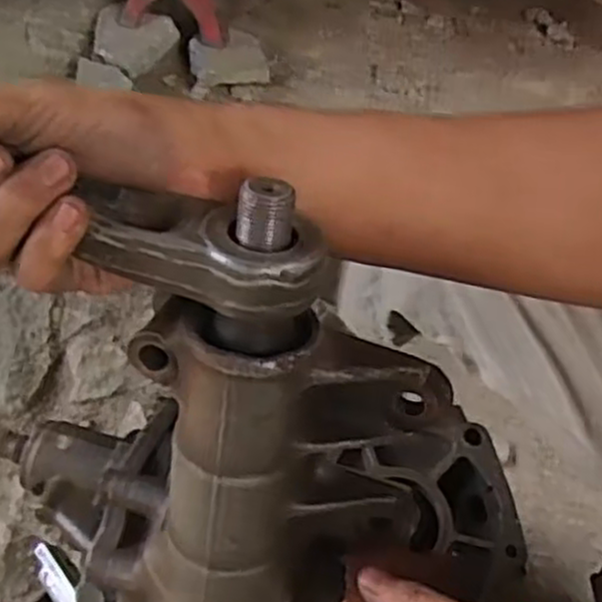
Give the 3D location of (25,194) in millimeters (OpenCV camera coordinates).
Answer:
(-90, -35, 265)

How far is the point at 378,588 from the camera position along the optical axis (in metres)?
0.337

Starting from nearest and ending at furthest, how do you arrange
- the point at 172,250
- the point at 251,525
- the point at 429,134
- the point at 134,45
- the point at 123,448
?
the point at 172,250 → the point at 429,134 → the point at 251,525 → the point at 123,448 → the point at 134,45

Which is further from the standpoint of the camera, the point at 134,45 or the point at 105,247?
the point at 134,45

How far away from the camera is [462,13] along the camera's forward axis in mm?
1247

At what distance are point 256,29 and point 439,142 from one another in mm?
937

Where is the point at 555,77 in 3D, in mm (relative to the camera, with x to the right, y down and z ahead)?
(375, -329, 1148)

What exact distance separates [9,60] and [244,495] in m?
1.029

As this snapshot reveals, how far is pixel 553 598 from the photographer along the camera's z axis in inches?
27.88

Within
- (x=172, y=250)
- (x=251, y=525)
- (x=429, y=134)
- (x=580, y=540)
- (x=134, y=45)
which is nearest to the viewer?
(x=172, y=250)

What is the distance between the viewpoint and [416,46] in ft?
3.875

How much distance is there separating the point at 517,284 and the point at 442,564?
25.4 cm

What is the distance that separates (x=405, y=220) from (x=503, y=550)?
0.290 m

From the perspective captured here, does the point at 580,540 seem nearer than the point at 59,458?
No

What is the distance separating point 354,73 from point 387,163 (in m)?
0.895

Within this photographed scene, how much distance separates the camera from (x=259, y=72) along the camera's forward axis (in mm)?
1142

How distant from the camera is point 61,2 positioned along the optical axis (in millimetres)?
1253

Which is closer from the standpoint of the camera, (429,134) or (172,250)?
(172,250)

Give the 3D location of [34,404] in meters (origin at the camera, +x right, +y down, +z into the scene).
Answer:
(-0.282, 0.110, 0.857)

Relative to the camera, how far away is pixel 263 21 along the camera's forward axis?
117.7 cm

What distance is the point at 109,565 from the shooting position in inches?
15.82

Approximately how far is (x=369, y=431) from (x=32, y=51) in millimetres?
1032

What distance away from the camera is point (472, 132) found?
29.8cm
